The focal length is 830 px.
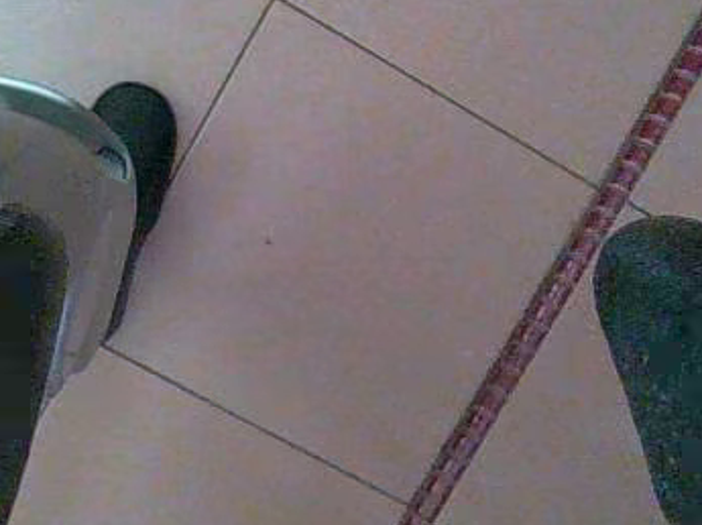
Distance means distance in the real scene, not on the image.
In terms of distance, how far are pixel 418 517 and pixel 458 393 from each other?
111 mm

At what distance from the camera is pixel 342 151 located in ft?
2.09

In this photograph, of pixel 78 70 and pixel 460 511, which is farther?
pixel 460 511

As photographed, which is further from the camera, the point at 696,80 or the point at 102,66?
the point at 696,80

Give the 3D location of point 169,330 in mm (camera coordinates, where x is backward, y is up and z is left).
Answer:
(-643, -54, 144)

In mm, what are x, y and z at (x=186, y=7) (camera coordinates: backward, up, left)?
(-590, 191, 123)

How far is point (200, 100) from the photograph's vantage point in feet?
1.99

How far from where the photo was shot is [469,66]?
2.078 feet

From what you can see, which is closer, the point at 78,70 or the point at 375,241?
the point at 78,70

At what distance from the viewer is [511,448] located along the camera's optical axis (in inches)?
27.88

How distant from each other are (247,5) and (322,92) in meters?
0.09

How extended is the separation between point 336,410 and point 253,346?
87 millimetres

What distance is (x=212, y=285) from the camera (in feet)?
2.10

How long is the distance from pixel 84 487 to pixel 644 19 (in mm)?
579

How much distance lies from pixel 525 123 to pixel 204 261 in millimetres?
274

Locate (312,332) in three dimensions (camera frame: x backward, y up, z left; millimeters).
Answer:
(-662, -55, 32)

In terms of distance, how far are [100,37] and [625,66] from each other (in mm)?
406

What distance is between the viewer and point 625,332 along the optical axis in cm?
10.0

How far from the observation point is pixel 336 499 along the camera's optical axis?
0.69m

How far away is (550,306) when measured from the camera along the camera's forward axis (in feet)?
2.26

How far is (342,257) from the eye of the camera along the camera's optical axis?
653 millimetres
